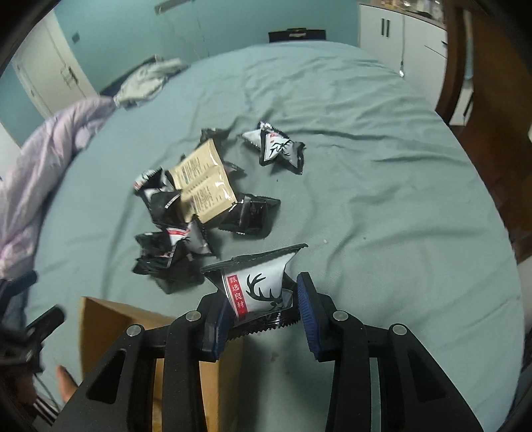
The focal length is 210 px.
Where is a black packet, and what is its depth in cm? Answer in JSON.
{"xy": [250, 215], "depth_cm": 22.1}
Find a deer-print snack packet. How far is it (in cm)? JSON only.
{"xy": [276, 146], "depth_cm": 24.9}
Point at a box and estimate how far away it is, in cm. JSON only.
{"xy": [104, 320], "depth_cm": 16.8}
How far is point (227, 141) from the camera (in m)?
0.301
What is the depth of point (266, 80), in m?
0.404
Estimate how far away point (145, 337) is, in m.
0.064
